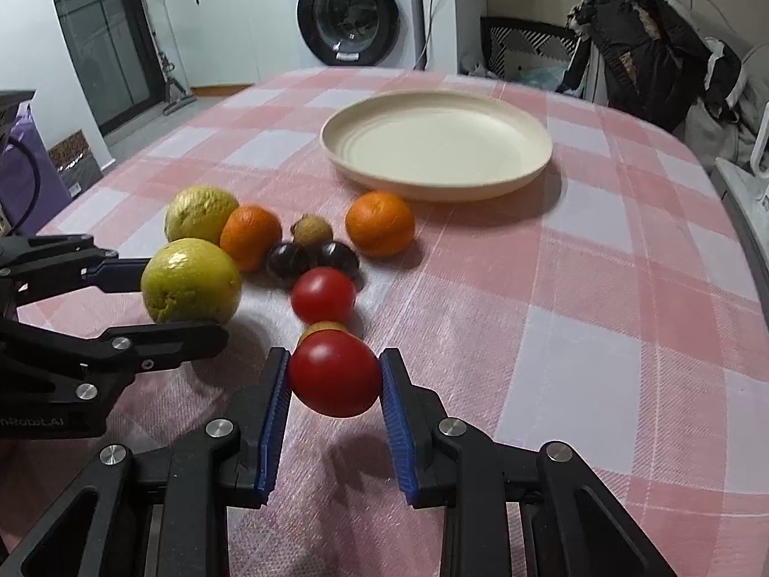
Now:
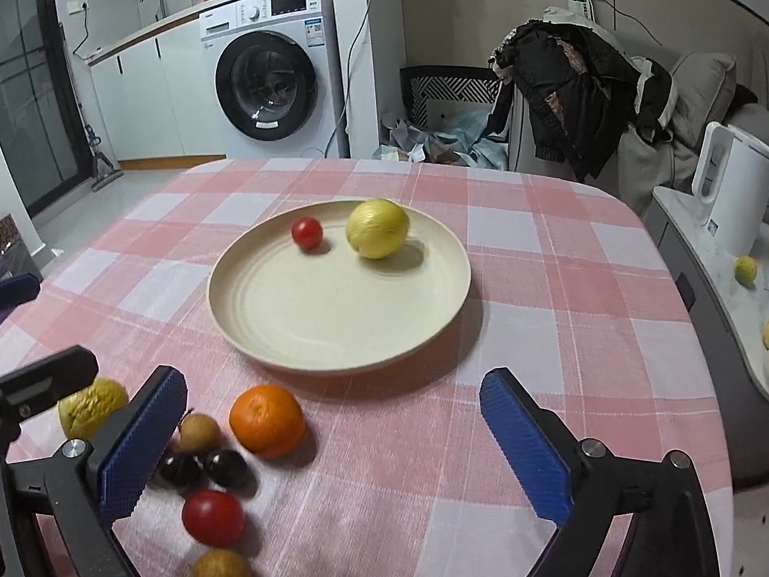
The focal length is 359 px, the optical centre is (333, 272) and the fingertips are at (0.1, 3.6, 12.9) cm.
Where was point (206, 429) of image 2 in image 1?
[320, 227]
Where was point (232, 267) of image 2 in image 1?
[342, 126]
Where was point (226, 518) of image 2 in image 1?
[340, 294]
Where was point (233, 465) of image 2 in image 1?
[346, 257]
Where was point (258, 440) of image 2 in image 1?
[375, 229]
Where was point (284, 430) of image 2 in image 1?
[402, 222]
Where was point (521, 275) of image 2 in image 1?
[594, 167]
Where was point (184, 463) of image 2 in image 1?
[296, 254]
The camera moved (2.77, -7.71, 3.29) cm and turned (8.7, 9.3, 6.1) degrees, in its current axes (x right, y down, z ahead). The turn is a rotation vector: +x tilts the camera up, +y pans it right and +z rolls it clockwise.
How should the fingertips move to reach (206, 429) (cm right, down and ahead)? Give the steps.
Match in image 1: (320, 227)
Lens distortion: too large to triangulate
Depth: about 16.9 cm
Right of the camera: about -6.8 cm
Down from the camera: about 8.3 cm
Offset = (right, down, depth) - fingertips = (-6.8, 8.3, 16.9) - (0.1, 3.6, 12.9) = (-6.9, 4.7, 4.0) cm
Between the fingers? no
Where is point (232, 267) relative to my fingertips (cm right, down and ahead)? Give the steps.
Match in image 1: (342, 126)
Lens distortion: too large to triangulate
Depth: about 29.0 cm
Right of the camera: about -8.4 cm
Down from the camera: about -0.4 cm
Offset = (right, down, depth) - fingertips = (-8.4, -0.4, 29.0) - (0.1, 3.6, 12.9) = (-8.5, -4.0, 16.1) cm
Between the fingers? no
